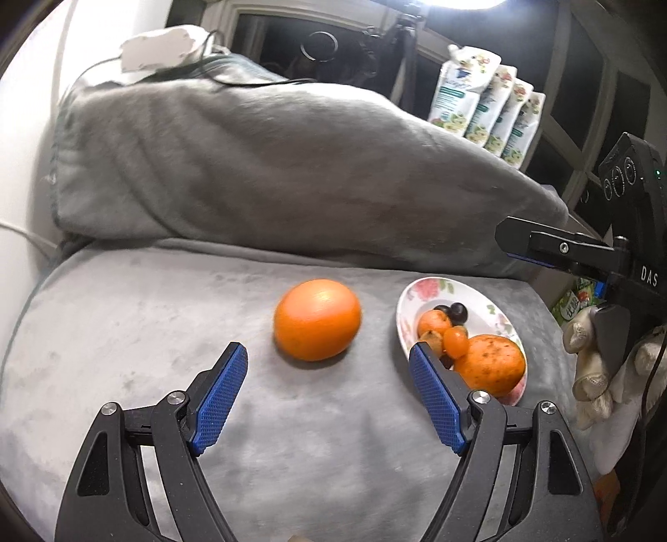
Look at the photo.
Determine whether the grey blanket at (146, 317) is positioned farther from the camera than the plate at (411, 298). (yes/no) No.
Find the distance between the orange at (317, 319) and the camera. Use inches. 7.3
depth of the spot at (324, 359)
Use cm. 20.0
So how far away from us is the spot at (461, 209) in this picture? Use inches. 11.9
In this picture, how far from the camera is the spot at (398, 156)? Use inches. 9.4
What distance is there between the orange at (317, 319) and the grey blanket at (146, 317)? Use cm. 16.3
